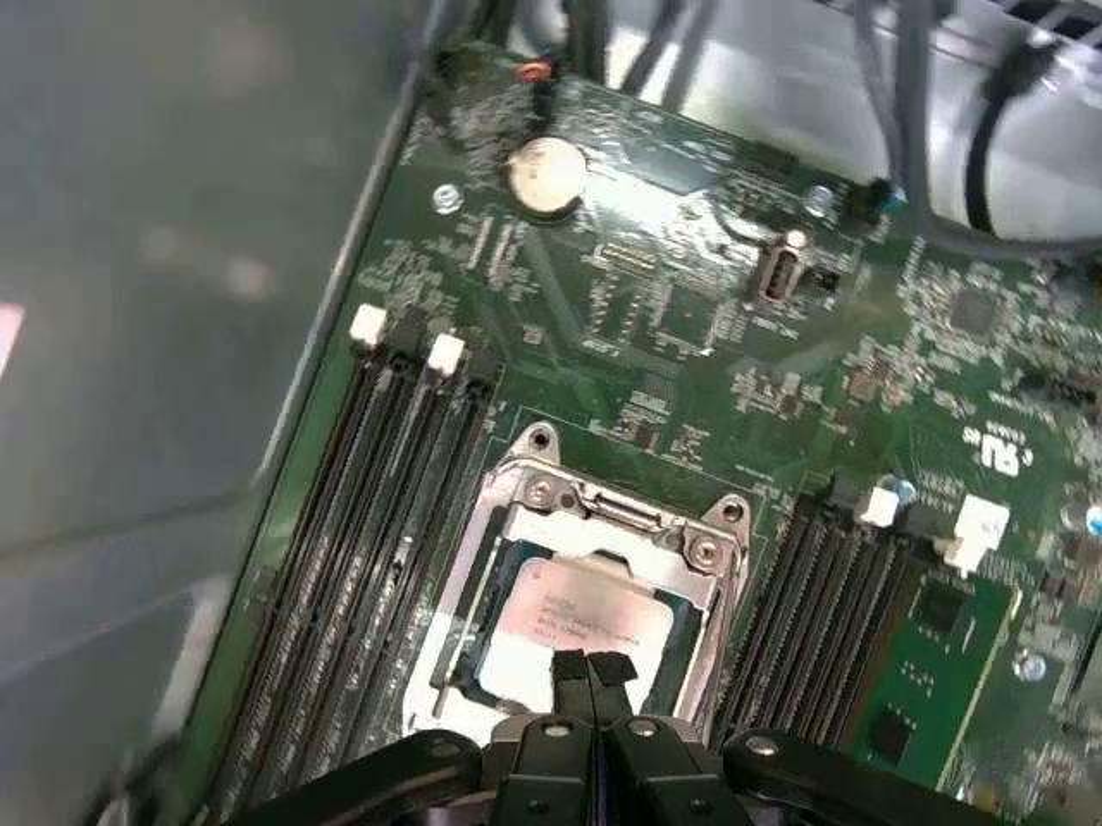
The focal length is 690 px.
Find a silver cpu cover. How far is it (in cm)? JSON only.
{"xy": [569, 563], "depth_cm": 17.9}
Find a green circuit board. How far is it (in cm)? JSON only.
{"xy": [686, 391], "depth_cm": 18.6}
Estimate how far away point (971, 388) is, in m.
0.186
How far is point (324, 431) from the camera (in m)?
0.183
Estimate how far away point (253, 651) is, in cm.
18.4
